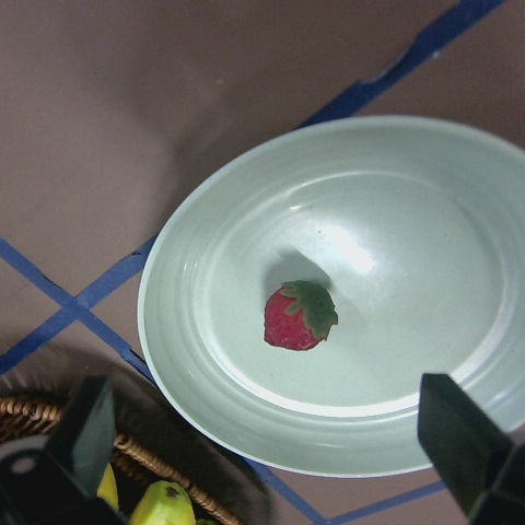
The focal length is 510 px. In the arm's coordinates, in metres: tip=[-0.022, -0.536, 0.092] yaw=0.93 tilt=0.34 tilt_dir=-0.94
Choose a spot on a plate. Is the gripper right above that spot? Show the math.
Plate: at (431, 226)
Going straight down, the gripper lands at: (274, 255)
Error right in the picture: about 0.065 m
Error up in the picture: about 0.015 m
Picture right, in the arm's axes = (cos(yaw), sin(yaw)) = (cos(0.93), sin(0.93)) = (0.598, 0.802)
Picture up, in the arm's axes = (-sin(yaw), cos(yaw)) = (-0.802, 0.598)
Move = error right * picture right + error up * picture up = 0.065 * (0.598, 0.802) + 0.015 * (-0.802, 0.598) = (0.027, 0.061) m
New position = tip + move = (-0.022, -0.536) + (0.027, 0.061) = (0.005, -0.475) m
Distance to move = sqrt(0.027^2 + 0.061^2) = 0.067 m
Lined up (within 0.02 m)? 0.067 >= 0.02, so no
